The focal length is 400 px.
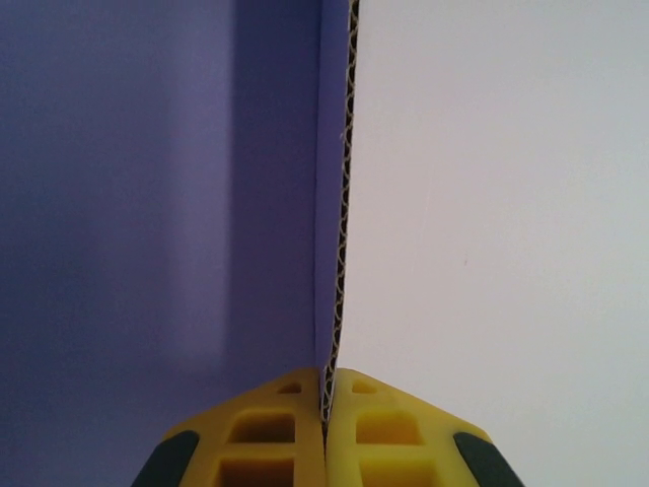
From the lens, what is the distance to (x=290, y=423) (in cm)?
7.1

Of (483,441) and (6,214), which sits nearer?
(483,441)

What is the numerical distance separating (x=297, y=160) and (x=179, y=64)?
0.112 feet

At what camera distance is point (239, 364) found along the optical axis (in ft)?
0.341

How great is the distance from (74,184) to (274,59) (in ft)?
0.182

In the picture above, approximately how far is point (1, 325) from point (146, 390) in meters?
0.038

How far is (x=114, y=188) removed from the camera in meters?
0.093

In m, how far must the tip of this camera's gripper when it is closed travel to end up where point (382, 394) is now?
0.022

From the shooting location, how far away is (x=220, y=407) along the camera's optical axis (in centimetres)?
7.3

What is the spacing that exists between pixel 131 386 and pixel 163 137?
6.5 centimetres

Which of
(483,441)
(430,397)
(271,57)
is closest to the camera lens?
(483,441)

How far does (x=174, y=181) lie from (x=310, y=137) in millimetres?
34

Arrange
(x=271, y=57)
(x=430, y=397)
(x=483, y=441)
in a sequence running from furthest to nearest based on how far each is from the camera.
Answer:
(x=430, y=397) > (x=271, y=57) > (x=483, y=441)

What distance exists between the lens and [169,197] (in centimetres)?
9.4

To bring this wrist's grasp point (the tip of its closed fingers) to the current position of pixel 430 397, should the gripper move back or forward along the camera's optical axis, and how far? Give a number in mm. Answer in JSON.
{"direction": "forward", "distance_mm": 32}

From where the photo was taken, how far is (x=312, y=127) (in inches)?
3.82

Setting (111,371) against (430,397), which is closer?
(111,371)

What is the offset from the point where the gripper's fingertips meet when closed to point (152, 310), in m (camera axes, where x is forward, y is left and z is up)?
(0.006, 0.045, 0.018)

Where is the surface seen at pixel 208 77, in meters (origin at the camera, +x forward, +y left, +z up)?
(0.090, 0.027, 0.038)

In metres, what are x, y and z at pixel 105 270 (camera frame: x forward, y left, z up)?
(0.097, 0.055, -0.007)

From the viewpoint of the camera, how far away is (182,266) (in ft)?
0.320

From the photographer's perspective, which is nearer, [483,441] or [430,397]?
[483,441]

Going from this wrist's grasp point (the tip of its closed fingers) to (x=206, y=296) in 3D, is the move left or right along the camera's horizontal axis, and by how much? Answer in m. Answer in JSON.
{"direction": "left", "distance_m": 0.031}

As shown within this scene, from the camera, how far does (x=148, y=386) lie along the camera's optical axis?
103mm

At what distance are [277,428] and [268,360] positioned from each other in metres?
0.035

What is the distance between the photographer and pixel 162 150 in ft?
0.301

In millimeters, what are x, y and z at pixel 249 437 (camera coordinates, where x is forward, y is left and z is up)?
(71, 14, -35)
